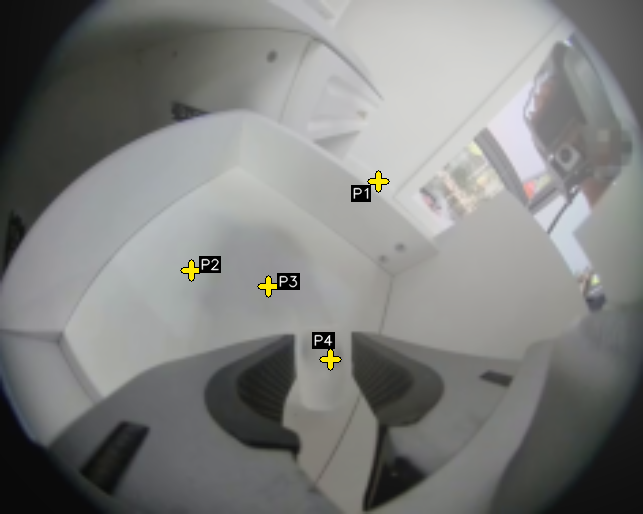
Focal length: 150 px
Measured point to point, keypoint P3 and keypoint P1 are 89 centimetres apart.
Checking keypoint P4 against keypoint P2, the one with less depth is keypoint P2.
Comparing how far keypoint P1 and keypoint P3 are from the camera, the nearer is keypoint P3.
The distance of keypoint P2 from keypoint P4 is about 15 centimetres.
